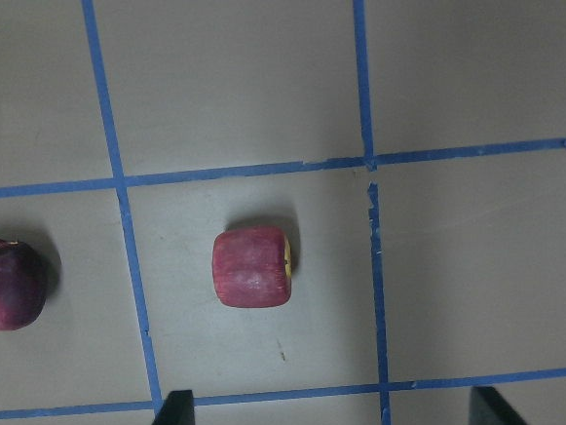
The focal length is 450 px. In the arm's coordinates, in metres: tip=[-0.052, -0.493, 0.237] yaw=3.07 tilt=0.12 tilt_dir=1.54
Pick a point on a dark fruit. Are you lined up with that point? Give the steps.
Dark fruit: pixel (13, 272)
Spot straight below the gripper: (306, 225)
Error right in the picture ≈ -0.267 m
Error up in the picture ≈ -0.027 m
Picture right, in the arm's axes = (cos(yaw), sin(yaw)) = (cos(3.07), sin(3.07)) = (-0.997, 0.072)
Picture up, in the arm's axes = (-sin(yaw), cos(yaw)) = (-0.072, -0.997)
Move = error right × picture right + error up × picture up = -0.267 × (-0.997, 0.072) + (-0.027) × (-0.072, -0.997) = (0.268, 0.008) m
New position = tip + move = (-0.052, -0.493) + (0.268, 0.008) = (0.216, -0.485) m
Distance to move = √(0.268² + 0.008²) = 0.268 m
Lined up (within 0.02 m)? 0.268 ≥ 0.02, so no
